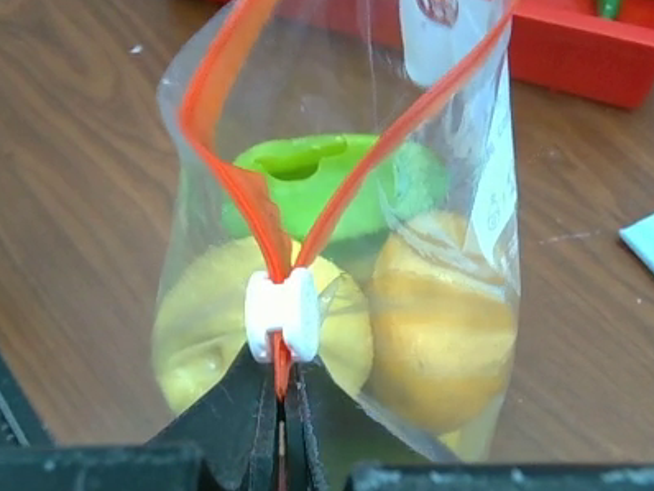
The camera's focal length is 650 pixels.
Question: quick check: pixel x=107, y=189 or pixel x=267, y=286 closer to cam?
Answer: pixel x=267, y=286

Question: From the camera, how far is pixel x=81, y=146, in cm?
Answer: 49.5 centimeters

Question: Pixel x=585, y=348 vs pixel x=559, y=140, which is nearer the lens?
Answer: pixel x=585, y=348

Question: Compute the depth of pixel x=168, y=419 in camera coordinates. In cm, please.
Answer: 38.9 centimeters

Question: Tell me how far into the scene pixel x=20, y=256 sits, measured from the camera. In cm, please.
Answer: 45.1 centimeters

Question: How far is pixel x=559, y=140 from pixel x=267, y=286, in cm?
Answer: 40.4 centimeters

